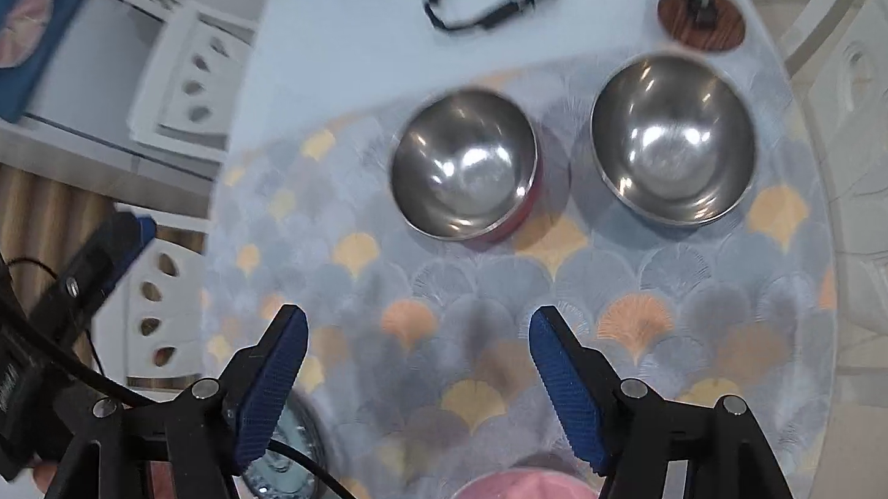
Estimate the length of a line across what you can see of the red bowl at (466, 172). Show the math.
Actual size ~ 11.7 cm
Opposite edges: (464, 88), (464, 240)
Size in pixels = 240 - 88 = 152 px
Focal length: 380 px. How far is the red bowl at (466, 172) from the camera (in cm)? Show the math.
Depth = focal length * actual size / size in pixels = 380 * 11.7 / 152 = 29.2 cm
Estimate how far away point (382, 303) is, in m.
0.347
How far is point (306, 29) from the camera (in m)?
0.559
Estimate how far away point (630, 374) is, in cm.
22.1
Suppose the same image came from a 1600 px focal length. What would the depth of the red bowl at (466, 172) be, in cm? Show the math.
Depth = focal length * actual size / size in pixels = 1600 * 11.7 / 152 = 123.2 cm
